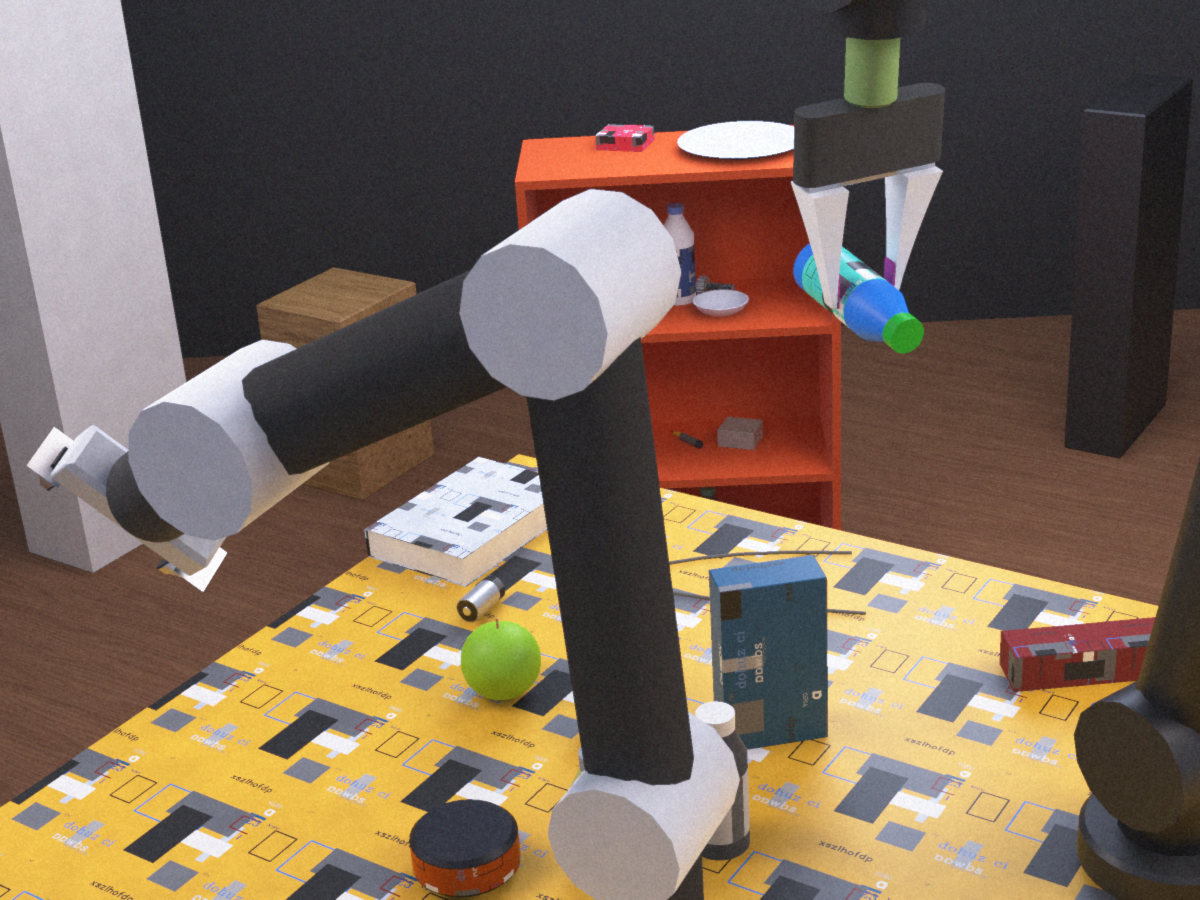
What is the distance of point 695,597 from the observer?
1771 mm

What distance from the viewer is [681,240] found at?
10.672 ft

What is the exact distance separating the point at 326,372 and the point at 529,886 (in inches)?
20.72

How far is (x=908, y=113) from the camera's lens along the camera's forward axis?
4.593 ft

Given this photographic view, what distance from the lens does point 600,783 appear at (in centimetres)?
111.5

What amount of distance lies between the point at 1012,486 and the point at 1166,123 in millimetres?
818

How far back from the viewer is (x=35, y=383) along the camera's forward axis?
11.829 ft

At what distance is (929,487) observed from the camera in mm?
3887

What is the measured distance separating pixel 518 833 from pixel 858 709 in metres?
0.345

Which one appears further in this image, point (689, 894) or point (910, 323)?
point (910, 323)

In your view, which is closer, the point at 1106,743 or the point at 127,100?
the point at 1106,743

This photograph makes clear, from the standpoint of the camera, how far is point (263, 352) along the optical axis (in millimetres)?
1116

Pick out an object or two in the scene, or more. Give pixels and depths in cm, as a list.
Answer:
- book (462,523): 187.2 cm
- battery (480,599): 175.1 cm

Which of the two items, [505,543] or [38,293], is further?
[38,293]

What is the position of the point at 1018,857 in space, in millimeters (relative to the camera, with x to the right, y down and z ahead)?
(322, 313, 1391)

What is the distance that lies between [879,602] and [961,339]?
297.1 centimetres

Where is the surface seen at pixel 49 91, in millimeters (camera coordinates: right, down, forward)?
(-1042, -679, 3426)

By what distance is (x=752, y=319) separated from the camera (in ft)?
10.569
